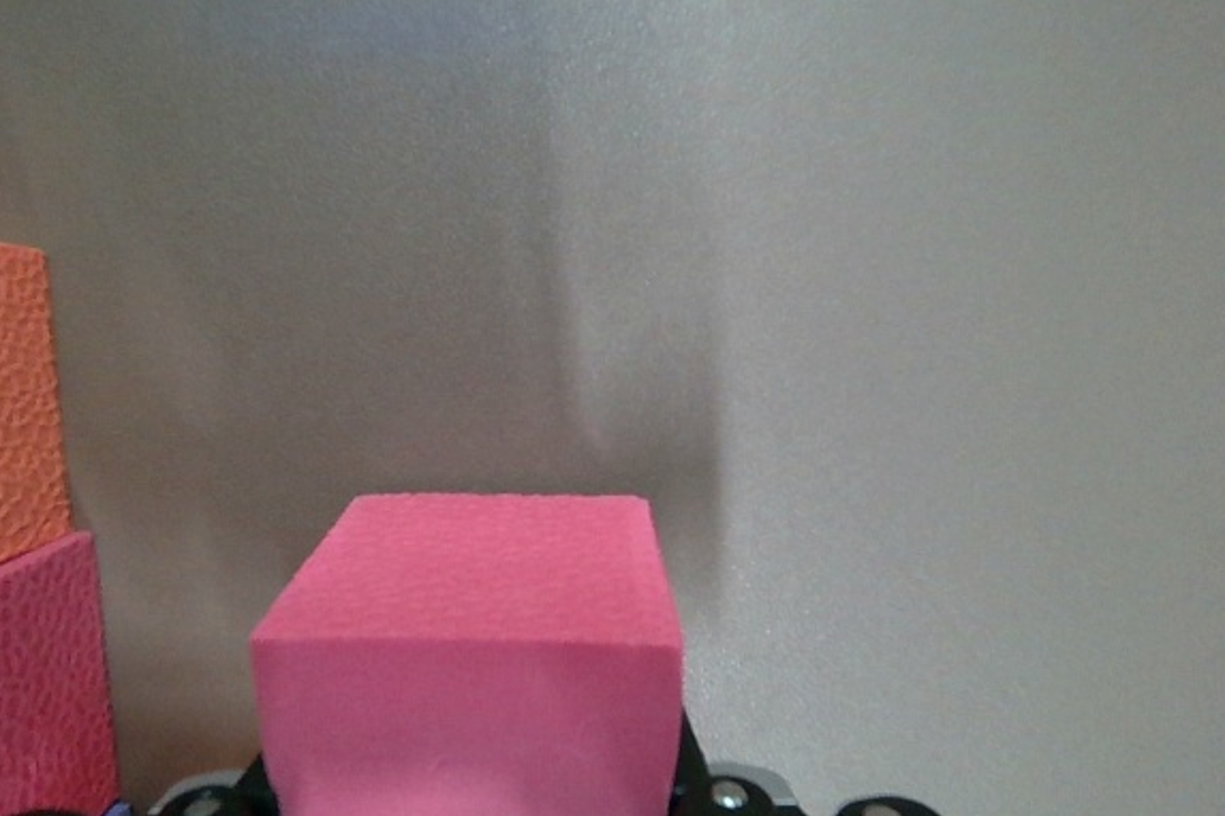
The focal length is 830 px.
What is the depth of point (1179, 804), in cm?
18.3
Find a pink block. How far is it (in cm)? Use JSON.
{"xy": [467, 658], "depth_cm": 10.8}
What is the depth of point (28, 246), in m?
0.171
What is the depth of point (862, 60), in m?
0.168
